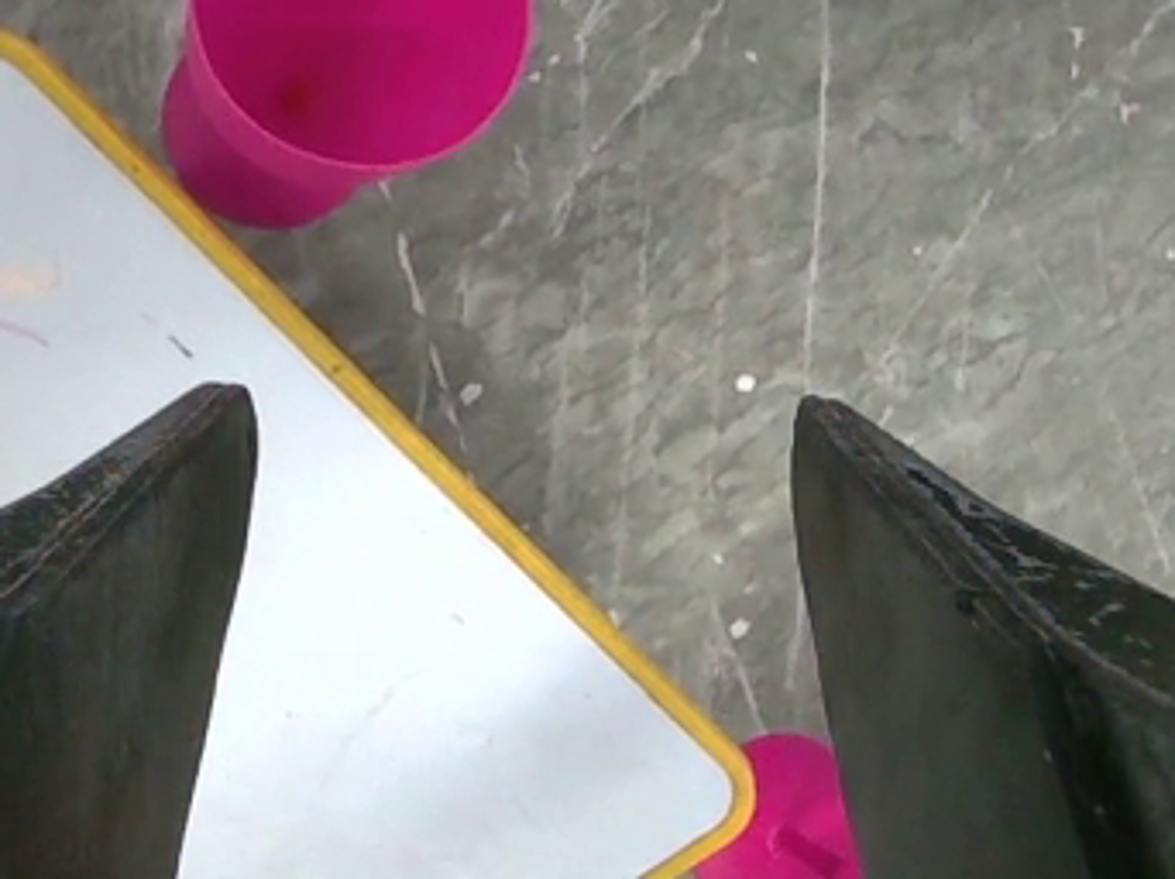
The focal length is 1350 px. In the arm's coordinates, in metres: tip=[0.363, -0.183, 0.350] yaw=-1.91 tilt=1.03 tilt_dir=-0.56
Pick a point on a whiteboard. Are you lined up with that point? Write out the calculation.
Whiteboard: at (448, 774)
Where the gripper would land if lowered straight down: (216, 417)
Gap right in the image: about 0.056 m
Gap up in the image: about -0.099 m
Image right, in the arm's axes = (cos(yaw), sin(yaw)) = (cos(-1.91), sin(-1.91)) = (-0.333, -0.943)
Image up, in the arm's axes = (-sin(yaw), cos(yaw)) = (0.943, -0.333)
Move = gap right * image right + gap up * image up = 0.056 * (-0.333, -0.943) + (-0.099) * (0.943, -0.333) = (-0.112, -0.020) m
Target = tip + move = (0.363, -0.183) + (-0.112, -0.020) = (0.251, -0.203) m
Length of the move = sqrt((-0.112)^2 + (-0.020)^2) = 0.114 m
Lined up (within 0.02 m)? 0.114 >= 0.02, so no
